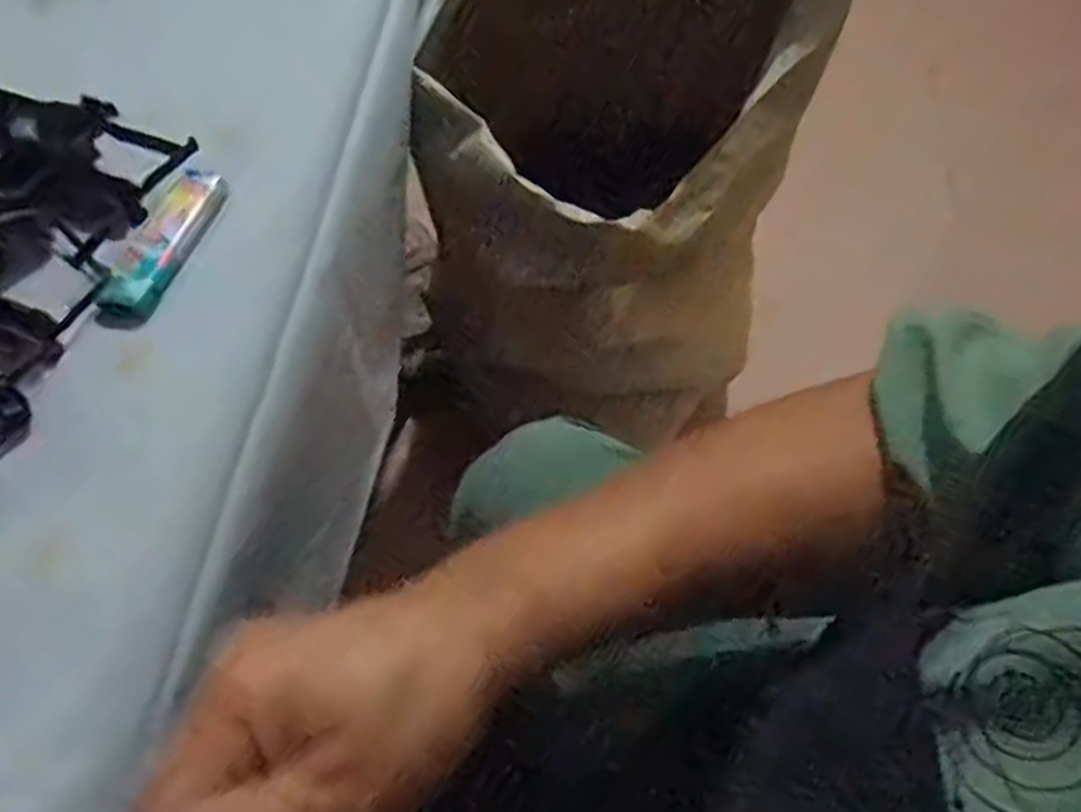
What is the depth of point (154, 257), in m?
0.39
